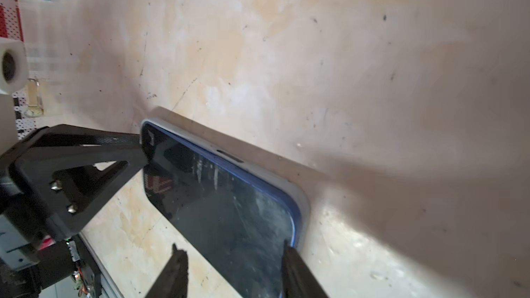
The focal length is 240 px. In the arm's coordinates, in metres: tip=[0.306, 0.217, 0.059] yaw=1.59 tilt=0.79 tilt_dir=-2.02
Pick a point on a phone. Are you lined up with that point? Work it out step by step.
Phone: at (237, 210)
Going straight down, the gripper lands at: (275, 233)
Offset right in the image ≈ -0.025 m
Offset up in the image ≈ 0.004 m
Image right, in the arm's axes = (cos(yaw), sin(yaw)) = (cos(1.59), sin(1.59)) = (-0.019, 1.000)
Image up, in the arm's axes = (-sin(yaw), cos(yaw)) = (-1.000, -0.019)
Move = offset right × image right + offset up × image up = -0.025 × (-0.019, 1.000) + 0.004 × (-1.000, -0.019) = (-0.004, -0.025) m
New position = tip + move = (0.306, 0.217) + (-0.004, -0.025) = (0.302, 0.192) m
Length of the move = √((-0.004)² + (-0.025)²) = 0.025 m
Lined up (within 0.02 m)? 0.025 ≥ 0.02, so no
